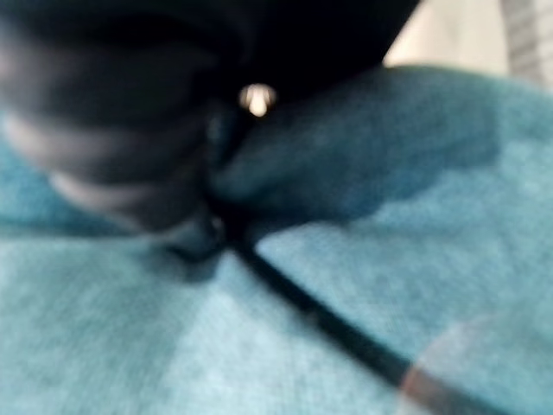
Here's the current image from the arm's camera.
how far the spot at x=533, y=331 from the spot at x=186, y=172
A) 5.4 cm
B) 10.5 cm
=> B
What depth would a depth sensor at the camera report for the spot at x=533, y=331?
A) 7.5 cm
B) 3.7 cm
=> A
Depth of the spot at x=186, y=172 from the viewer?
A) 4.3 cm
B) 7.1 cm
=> B
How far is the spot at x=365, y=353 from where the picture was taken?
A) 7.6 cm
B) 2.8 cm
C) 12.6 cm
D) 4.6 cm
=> A
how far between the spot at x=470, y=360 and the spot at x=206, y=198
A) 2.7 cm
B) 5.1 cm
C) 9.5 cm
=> C
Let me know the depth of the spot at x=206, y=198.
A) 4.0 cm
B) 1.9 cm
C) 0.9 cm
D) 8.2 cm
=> D
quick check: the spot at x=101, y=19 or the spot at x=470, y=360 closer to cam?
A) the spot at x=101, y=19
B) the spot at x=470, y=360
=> A
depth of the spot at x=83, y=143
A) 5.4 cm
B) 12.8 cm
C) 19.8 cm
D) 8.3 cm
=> A
